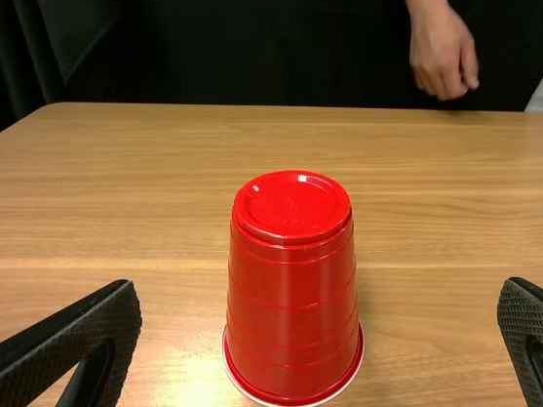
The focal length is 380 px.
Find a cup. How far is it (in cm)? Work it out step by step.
Position in the image: (293, 336)
Opposite edges: (228, 288), (355, 288)
Size in pixels = 355 - 228 = 127 px
True size ≈ 6.8 cm
Distance = focal length × true size / size in pixels = 380 × 6.8 / 127 = 20.3 cm
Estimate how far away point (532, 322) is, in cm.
7.0
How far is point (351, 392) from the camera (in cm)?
22.7
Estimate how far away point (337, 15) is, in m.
0.592
